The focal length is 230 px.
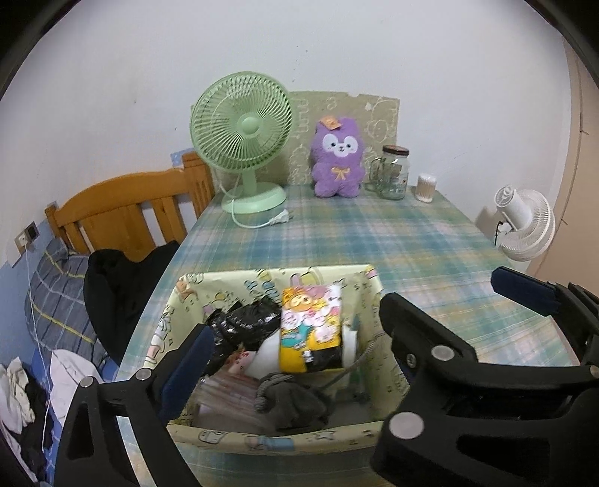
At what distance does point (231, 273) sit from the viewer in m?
0.214

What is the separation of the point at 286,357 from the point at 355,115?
629mm

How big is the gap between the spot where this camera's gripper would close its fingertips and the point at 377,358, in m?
0.090

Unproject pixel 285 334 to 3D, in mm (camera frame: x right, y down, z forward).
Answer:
(-13, 59, 180)

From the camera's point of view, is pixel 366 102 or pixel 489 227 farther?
pixel 489 227

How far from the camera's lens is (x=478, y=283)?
0.318m

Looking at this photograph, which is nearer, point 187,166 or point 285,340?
point 285,340

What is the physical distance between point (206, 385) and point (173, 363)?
0.164 m

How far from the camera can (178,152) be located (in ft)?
1.855

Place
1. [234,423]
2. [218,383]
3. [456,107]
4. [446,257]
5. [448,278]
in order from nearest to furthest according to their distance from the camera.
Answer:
[234,423], [218,383], [448,278], [446,257], [456,107]

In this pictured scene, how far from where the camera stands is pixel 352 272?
0.712 ft

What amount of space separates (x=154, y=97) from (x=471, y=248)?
0.919 metres

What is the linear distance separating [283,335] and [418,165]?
0.694 metres

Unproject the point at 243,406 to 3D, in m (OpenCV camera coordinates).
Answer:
(-0.055, 0.137, 0.183)

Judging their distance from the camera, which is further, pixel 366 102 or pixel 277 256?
pixel 366 102

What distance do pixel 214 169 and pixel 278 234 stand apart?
0.356 meters

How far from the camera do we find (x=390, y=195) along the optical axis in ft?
1.858

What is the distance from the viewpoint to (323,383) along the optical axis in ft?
0.552

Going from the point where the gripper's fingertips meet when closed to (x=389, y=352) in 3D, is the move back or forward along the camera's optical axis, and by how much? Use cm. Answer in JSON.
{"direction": "forward", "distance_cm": 2.4}

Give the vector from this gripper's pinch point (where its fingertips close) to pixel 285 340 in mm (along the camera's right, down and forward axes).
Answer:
(-13, 28, 46)

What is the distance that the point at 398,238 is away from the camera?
42.8 centimetres

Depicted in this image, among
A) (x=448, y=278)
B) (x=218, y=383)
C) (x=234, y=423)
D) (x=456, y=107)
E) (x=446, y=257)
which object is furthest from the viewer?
(x=456, y=107)

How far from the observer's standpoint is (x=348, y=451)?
0.518 ft

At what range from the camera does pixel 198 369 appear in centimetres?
8.5

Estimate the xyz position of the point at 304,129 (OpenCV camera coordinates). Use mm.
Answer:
(7, -367, 564)

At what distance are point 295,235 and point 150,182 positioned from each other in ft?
1.732

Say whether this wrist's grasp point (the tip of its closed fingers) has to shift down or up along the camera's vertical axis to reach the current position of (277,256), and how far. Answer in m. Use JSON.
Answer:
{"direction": "up", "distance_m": 0.045}
